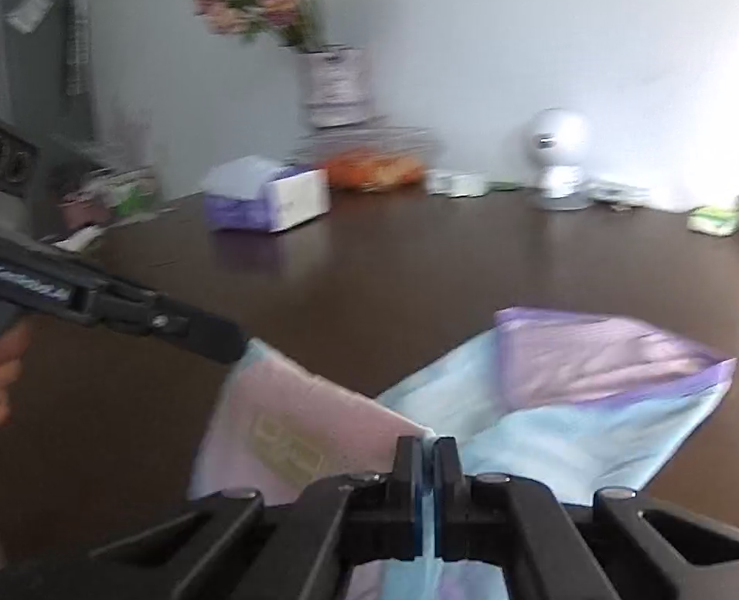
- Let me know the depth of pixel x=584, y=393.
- ~32.7 cm
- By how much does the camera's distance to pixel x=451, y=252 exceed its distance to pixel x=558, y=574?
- ~54.4 cm
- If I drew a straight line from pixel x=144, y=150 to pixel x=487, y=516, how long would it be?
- ~256.9 cm
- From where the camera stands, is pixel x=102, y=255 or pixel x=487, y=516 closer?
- pixel x=487, y=516
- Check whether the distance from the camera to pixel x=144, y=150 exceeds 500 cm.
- no
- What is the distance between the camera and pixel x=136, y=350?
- ~47.2 cm
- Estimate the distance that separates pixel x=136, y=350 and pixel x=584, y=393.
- ~36.1 cm
